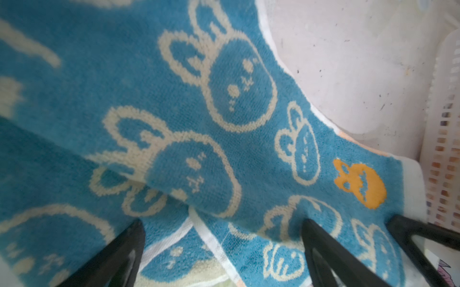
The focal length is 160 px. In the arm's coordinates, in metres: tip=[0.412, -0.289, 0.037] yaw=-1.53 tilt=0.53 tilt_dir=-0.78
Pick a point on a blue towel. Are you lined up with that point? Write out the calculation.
Blue towel: at (160, 123)
Going straight down, the gripper lands at: (215, 218)
Gap right in the image ≈ -0.032 m
Gap up in the image ≈ 0.059 m
Image right, in the arm's axes = (cos(yaw), sin(yaw)) = (cos(-1.53), sin(-1.53)) = (0.041, -0.999)
Image up, in the arm's axes = (-sin(yaw), cos(yaw)) = (0.999, 0.041)
Move = gap right × image right + gap up × image up = -0.032 × (0.041, -0.999) + 0.059 × (0.999, 0.041) = (0.058, 0.034) m
Goal = tip + move = (0.412, -0.289) + (0.058, 0.034) = (0.470, -0.255) m
Length of the move = √(0.058² + 0.034²) = 0.067 m
Lined up (within 0.02 m)? 0.067 ≥ 0.02, so no
